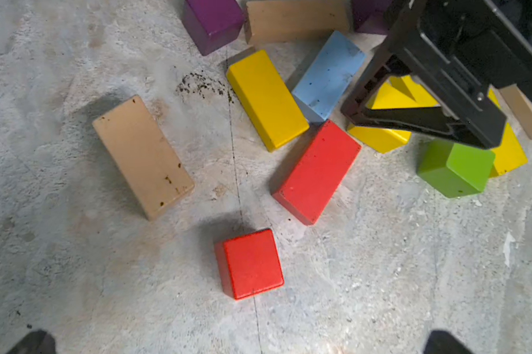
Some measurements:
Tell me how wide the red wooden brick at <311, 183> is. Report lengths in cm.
2.9 cm wide.

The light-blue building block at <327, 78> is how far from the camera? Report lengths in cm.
I'd estimate 26.5 cm.

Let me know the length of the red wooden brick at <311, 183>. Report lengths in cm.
It measures roughly 6.2 cm.

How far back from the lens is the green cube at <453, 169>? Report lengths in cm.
Roughly 25.0 cm.

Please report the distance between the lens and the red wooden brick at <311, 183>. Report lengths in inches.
It's 9.5 in away.

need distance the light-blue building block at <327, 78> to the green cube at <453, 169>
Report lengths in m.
Best guess: 0.098 m.

